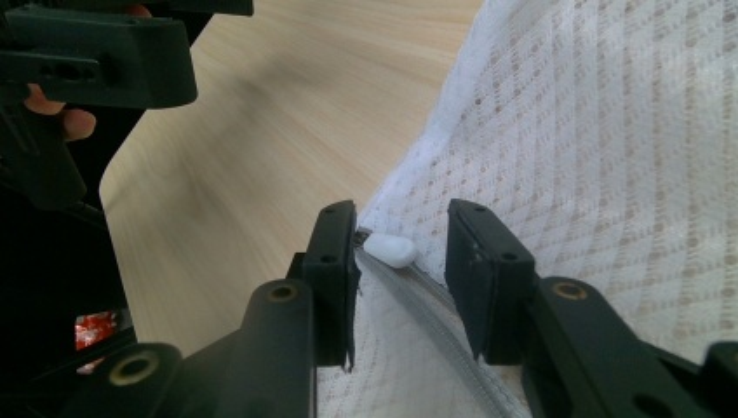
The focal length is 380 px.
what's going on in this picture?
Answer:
a black gripper is positioned around the pull of a zipper on a white mesh fabric item lying on a light wood table.
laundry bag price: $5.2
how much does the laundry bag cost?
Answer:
the laundry bag costs $5.2.
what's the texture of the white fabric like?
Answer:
open mesh with small holes
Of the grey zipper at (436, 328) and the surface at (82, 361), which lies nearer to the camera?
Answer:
the grey zipper at (436, 328)
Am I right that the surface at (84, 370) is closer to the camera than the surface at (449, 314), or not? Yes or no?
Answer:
no
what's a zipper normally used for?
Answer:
it's used to open and close things like bags or clothes.
